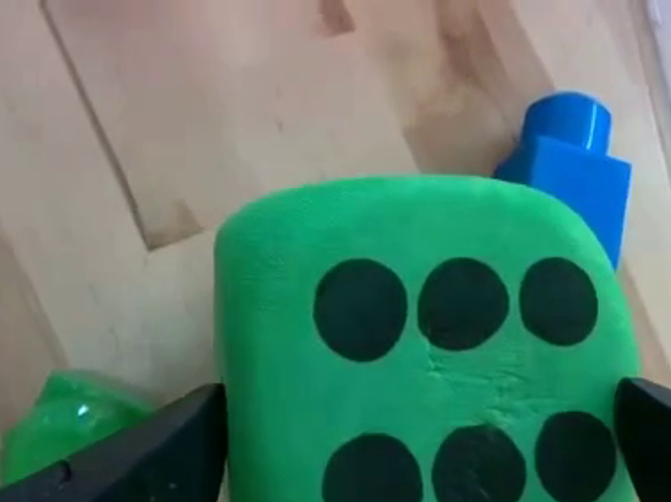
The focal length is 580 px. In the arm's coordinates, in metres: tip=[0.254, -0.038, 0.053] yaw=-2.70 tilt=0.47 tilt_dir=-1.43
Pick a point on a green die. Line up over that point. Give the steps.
Green die: at (426, 442)
Going straight down, the gripper lands at: (438, 416)
Error right in the picture ≈ -0.005 m
Error up in the picture ≈ -0.003 m
Picture right, in the arm's axes = (cos(yaw), sin(yaw)) = (cos(-2.70), sin(-2.70)) = (-0.904, -0.427)
Picture up, in the arm's axes = (-sin(yaw), cos(yaw)) = (0.427, -0.904)
Move = error right * picture right + error up * picture up = -0.005 * (-0.904, -0.427) + (-0.003) * (0.427, -0.904) = (0.003, 0.005) m
Goal = tip + move = (0.254, -0.038) + (0.003, 0.005) = (0.257, -0.033) m
Distance to move = sqrt(0.003^2 + 0.005^2) = 0.006 m
Lined up already (within 0.02 m)? 0.006 < 0.02, so yes
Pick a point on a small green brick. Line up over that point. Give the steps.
Small green brick: at (64, 426)
Going straight down, the gripper lands at: (438, 416)
Error right in the picture ≈ -0.082 m
Error up in the picture ≈ -0.005 m
Picture right, in the arm's axes = (cos(yaw), sin(yaw)) = (cos(-2.70), sin(-2.70)) = (-0.904, -0.427)
Picture up, in the arm's axes = (-sin(yaw), cos(yaw)) = (0.427, -0.904)
Move = error right * picture right + error up * picture up = -0.082 * (-0.904, -0.427) + (-0.005) * (0.427, -0.904) = (0.072, 0.040) m
Goal = tip + move = (0.254, -0.038) + (0.072, 0.040) = (0.326, 0.002) m
Distance to move = sqrt(0.072^2 + 0.040^2) = 0.082 m
Lined up already (within 0.02 m)? 0.082 >= 0.02, so no
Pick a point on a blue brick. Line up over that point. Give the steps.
Blue brick: at (570, 151)
Going straight down, the gripper lands at: (438, 416)
Error right in the picture ≈ 0.049 m
Error up in the picture ≈ 0.070 m
Picture right, in the arm's axes = (cos(yaw), sin(yaw)) = (cos(-2.70), sin(-2.70)) = (-0.904, -0.427)
Picture up, in the arm's axes = (-sin(yaw), cos(yaw)) = (0.427, -0.904)
Move = error right * picture right + error up * picture up = 0.049 * (-0.904, -0.427) + 0.070 * (0.427, -0.904) = (-0.014, -0.084) m
Goal = tip + move = (0.254, -0.038) + (-0.014, -0.084) = (0.240, -0.122) m
Distance to move = sqrt((-0.014)^2 + (-0.084)^2) = 0.085 m
Lined up already (within 0.02 m)? 0.085 >= 0.02, so no
